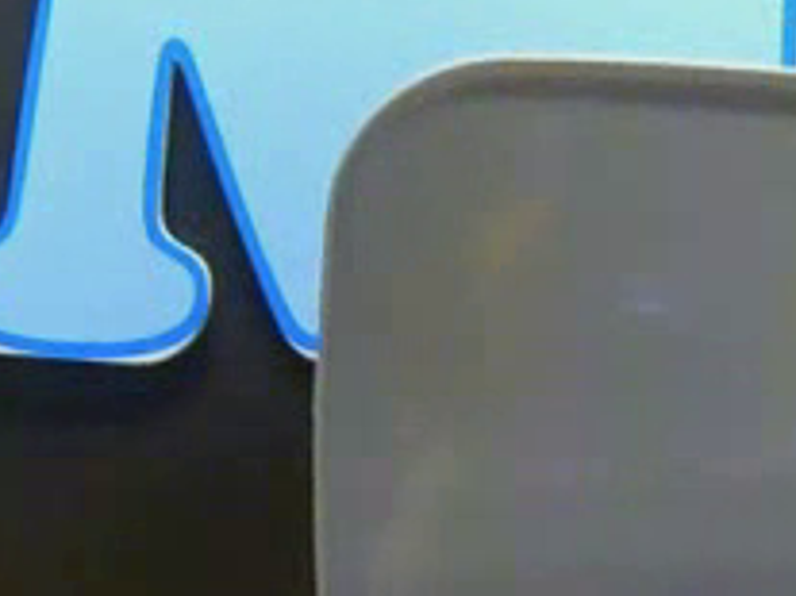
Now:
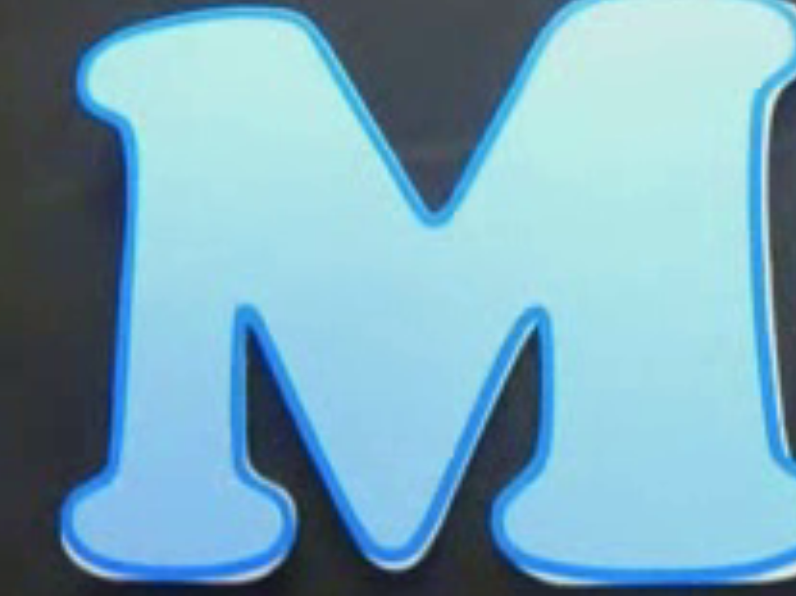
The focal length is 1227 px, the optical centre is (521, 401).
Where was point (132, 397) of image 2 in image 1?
[37, 142]
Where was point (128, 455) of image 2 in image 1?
[27, 209]
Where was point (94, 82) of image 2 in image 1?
out of view
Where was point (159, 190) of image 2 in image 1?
out of view
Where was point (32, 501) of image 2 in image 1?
out of view
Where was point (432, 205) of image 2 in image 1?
out of view
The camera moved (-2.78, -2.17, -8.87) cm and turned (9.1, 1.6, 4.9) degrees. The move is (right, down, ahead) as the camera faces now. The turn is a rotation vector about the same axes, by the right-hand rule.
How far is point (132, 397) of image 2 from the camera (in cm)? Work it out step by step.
Same point in image 1: (37, 142)
Lens distortion: too large to triangulate
Estimated depth ≈ 54.6 cm
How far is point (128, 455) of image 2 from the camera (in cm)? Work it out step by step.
Same point in image 1: (27, 209)
Lens distortion: too large to triangulate
Estimated depth ≈ 54.6 cm
